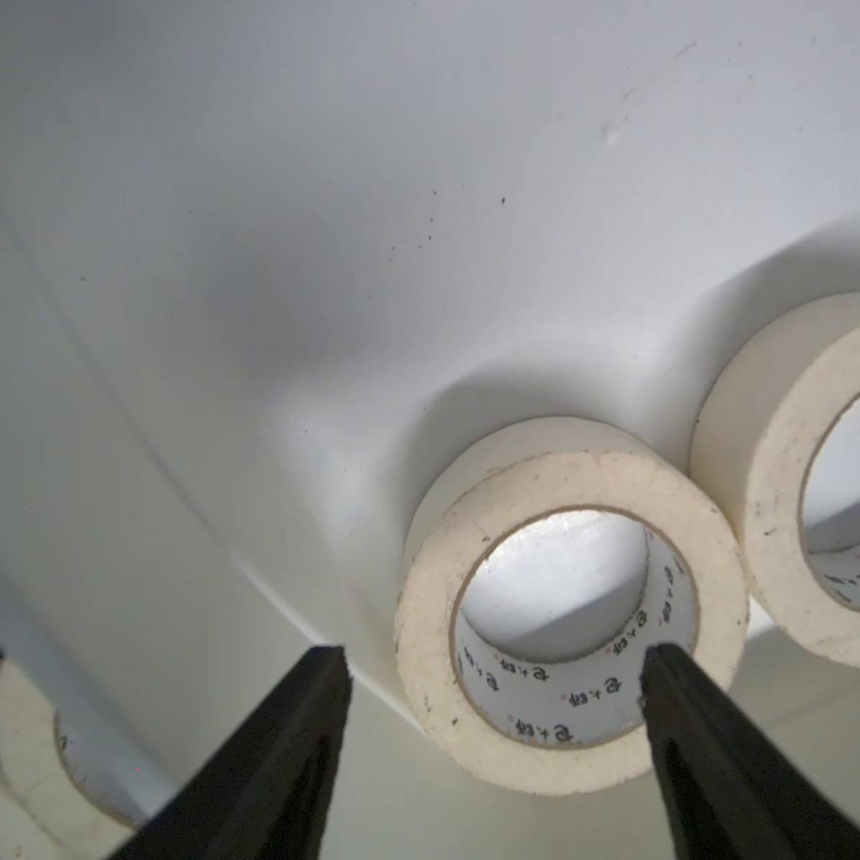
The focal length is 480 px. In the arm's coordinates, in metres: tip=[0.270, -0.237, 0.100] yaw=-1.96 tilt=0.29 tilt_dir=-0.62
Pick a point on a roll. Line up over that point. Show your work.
Roll: pixel (532, 724)
Going straight down, the gripper lands at: (484, 551)
Error right in the image ≈ 0.017 m
Error up in the image ≈ -0.065 m
Image right, in the arm's axes = (cos(yaw), sin(yaw)) = (cos(-1.96), sin(-1.96)) = (-0.379, -0.925)
Image up, in the arm's axes = (-sin(yaw), cos(yaw)) = (0.925, -0.379)
Move = error right · image right + error up · image up = 0.017 · (-0.379, -0.925) + (-0.065) · (0.925, -0.379) = (-0.067, 0.009) m
New position = tip + move = (0.270, -0.237) + (-0.067, 0.009) = (0.203, -0.228) m
Distance to move = √((-0.067)² + 0.009²) = 0.068 m
Lined up before moving (within 0.02 m)? 0.068 ≥ 0.02, so no
